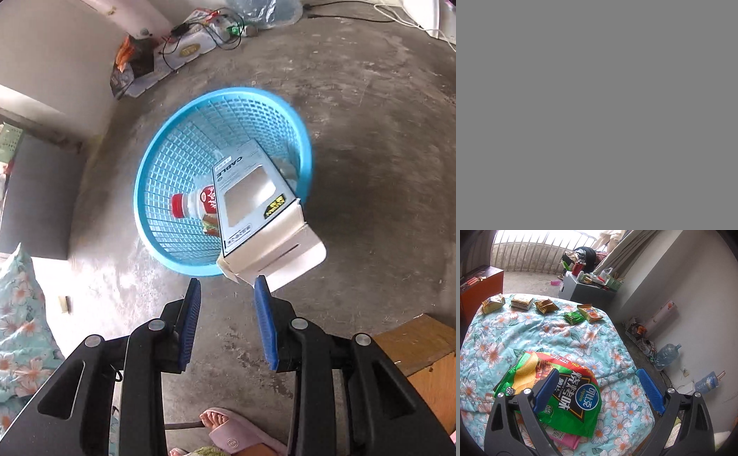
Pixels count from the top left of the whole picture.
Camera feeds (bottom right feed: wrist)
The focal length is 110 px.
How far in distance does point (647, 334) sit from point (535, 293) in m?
1.709

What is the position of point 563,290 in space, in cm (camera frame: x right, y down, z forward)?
(-41.4, -57.3, 107.0)

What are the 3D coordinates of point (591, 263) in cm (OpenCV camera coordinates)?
(-11.5, -105.1, 118.9)

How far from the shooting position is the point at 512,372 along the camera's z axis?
15.2cm

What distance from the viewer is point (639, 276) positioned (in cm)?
107.3

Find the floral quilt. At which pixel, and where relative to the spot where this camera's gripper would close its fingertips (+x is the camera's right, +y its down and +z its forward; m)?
(581,338), offset (-0.057, -0.042, 0.209)

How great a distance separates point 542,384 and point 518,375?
135 millimetres

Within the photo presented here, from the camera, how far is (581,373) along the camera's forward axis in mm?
207

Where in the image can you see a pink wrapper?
(568, 440)

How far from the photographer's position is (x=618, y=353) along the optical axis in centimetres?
37.9

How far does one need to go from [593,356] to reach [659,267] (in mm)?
1353

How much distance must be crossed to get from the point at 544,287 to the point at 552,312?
1.340 meters

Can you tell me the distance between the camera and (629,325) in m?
1.583

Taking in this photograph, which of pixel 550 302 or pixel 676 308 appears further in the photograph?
pixel 676 308

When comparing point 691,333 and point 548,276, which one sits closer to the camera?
point 691,333

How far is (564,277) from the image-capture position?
3.411 ft

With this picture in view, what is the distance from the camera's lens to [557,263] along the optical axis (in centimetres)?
158.8

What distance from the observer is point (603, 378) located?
291 millimetres

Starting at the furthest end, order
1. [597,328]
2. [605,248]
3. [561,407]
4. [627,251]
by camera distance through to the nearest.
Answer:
1. [605,248]
2. [627,251]
3. [597,328]
4. [561,407]
